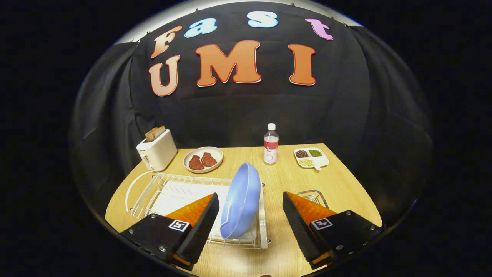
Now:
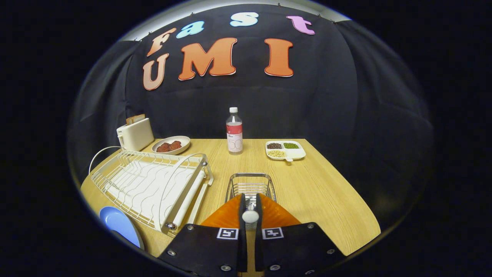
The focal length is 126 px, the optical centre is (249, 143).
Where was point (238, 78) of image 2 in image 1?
[263, 86]
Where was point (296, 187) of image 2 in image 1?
[327, 192]
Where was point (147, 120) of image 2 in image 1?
[168, 132]
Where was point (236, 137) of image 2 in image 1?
[273, 151]
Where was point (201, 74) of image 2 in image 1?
[224, 80]
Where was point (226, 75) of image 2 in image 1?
[251, 82]
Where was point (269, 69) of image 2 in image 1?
[294, 77]
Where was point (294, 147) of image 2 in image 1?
[318, 154]
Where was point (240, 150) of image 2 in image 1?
[275, 161]
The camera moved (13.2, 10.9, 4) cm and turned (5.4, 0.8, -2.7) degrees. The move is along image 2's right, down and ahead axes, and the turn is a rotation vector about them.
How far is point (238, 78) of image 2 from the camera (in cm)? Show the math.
Same point in image 1: (263, 86)
Lens distortion: too large to triangulate
Depth by eye ≈ 55.7 cm
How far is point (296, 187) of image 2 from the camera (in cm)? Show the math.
Same point in image 1: (327, 192)
Lens distortion: too large to triangulate
Depth by eye ≈ 28.7 cm
